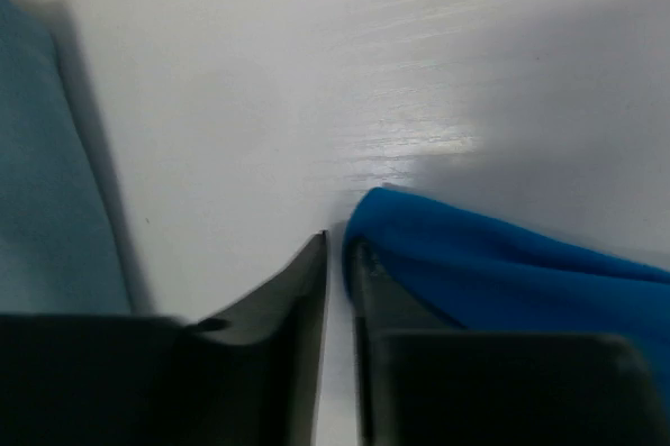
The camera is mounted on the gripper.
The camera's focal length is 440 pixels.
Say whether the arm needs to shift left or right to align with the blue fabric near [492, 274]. right
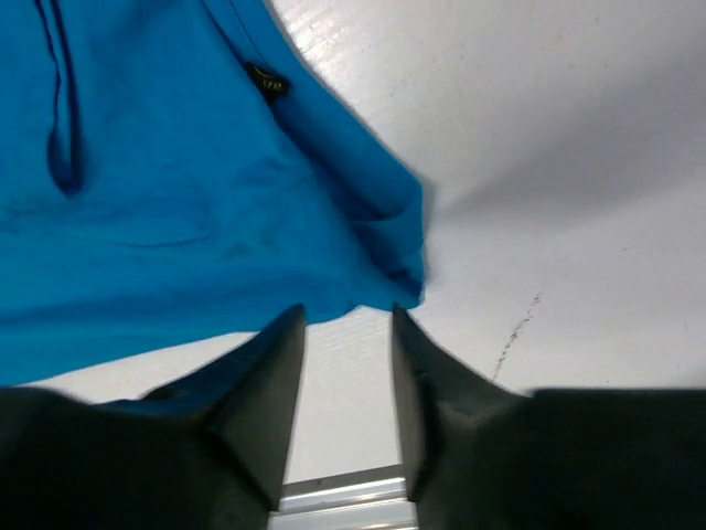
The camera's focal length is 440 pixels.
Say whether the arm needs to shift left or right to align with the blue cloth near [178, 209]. left
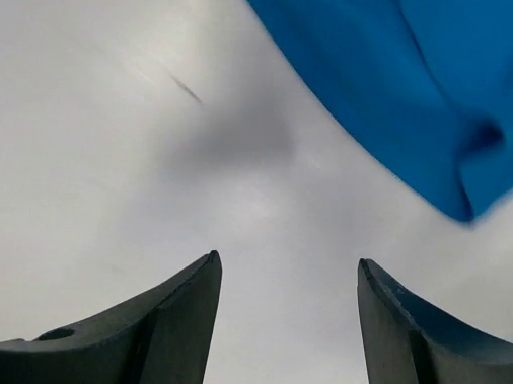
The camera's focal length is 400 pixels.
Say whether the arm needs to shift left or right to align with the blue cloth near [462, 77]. right
